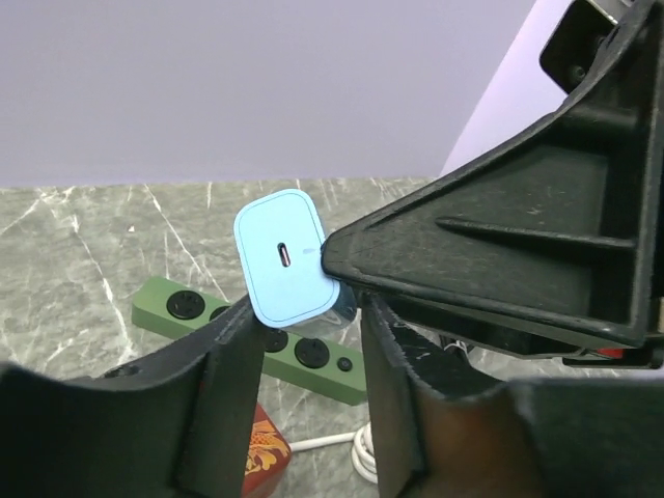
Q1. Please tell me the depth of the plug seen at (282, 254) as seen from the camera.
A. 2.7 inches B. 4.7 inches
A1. B

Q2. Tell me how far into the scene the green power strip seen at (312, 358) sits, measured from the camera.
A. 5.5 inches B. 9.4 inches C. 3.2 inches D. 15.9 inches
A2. D

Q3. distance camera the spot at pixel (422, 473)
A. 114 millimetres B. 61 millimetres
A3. B

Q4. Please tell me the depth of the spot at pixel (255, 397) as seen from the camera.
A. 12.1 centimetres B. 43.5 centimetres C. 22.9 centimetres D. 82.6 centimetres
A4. A

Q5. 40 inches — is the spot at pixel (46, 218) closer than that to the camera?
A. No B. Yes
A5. B

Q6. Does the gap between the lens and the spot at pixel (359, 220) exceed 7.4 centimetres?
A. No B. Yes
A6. B

